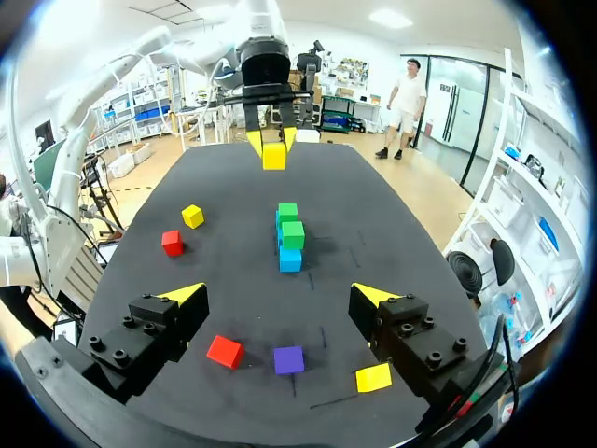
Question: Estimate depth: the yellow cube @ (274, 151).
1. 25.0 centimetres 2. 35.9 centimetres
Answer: 1

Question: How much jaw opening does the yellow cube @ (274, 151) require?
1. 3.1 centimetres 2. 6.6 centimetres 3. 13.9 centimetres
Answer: 1

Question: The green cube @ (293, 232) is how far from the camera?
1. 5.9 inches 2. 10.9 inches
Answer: 2

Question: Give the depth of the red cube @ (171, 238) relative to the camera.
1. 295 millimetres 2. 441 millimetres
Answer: 1

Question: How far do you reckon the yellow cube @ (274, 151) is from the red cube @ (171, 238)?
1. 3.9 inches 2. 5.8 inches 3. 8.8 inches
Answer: 3

